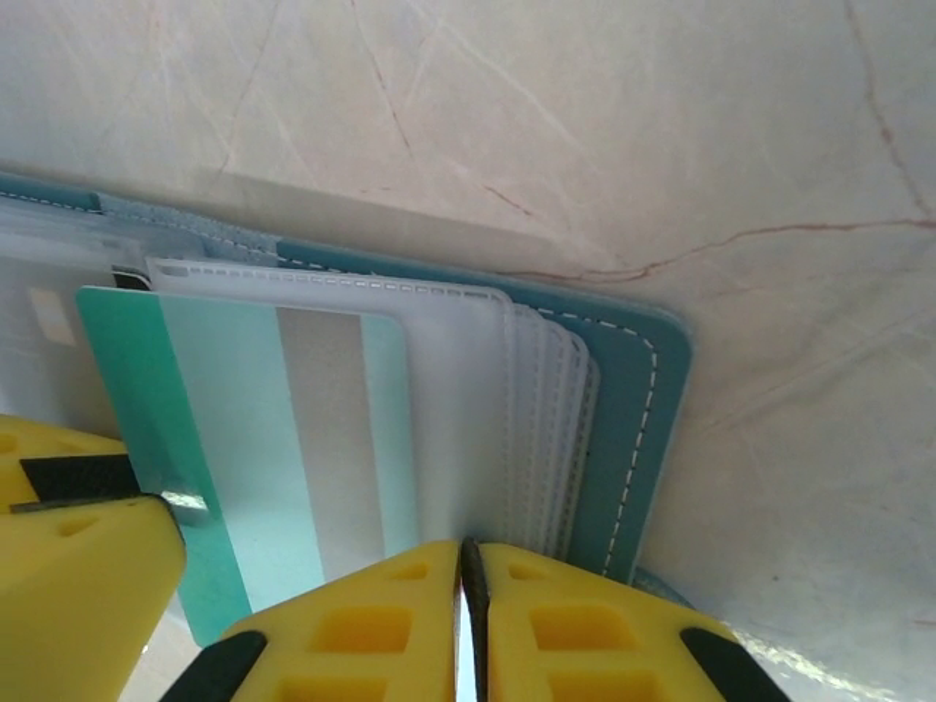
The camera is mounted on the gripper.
Input: need to line up on the teal card located at 242,440, how much each way
Output: Left by 3.7 centimetres and up by 1.9 centimetres.
Input: How much more forward travel do the fingers need to be level with the teal card located at 242,440?
Output: Around 0.9 centimetres.
